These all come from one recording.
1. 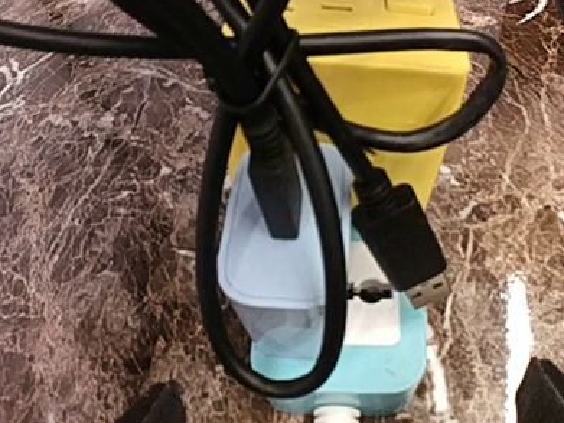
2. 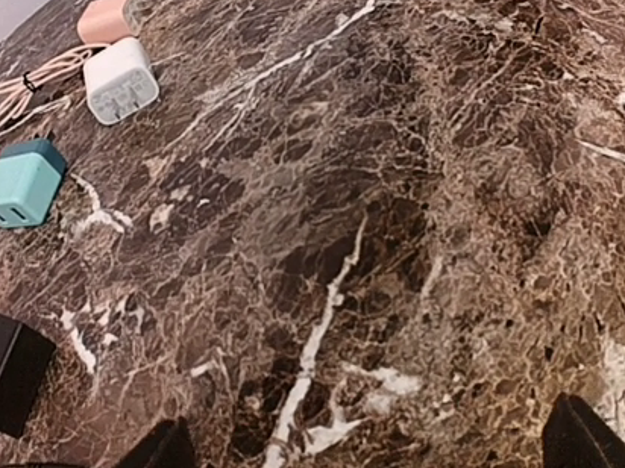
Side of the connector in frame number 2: left.
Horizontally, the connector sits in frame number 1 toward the right.
